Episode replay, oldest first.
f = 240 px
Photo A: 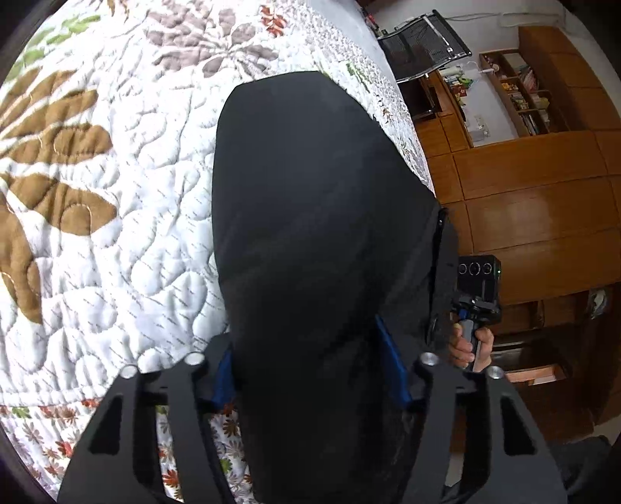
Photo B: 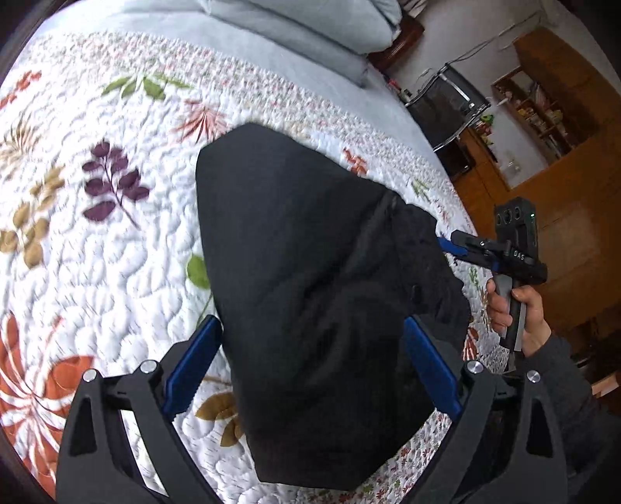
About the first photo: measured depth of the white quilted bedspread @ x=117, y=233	0.084 metres
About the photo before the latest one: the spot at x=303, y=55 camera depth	0.237 metres
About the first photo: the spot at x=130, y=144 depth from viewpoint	0.092 metres
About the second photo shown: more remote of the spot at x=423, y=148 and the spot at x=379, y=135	the spot at x=423, y=148
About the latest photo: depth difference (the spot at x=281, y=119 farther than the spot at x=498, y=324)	0.081 metres
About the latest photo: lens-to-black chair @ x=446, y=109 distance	1.098 metres
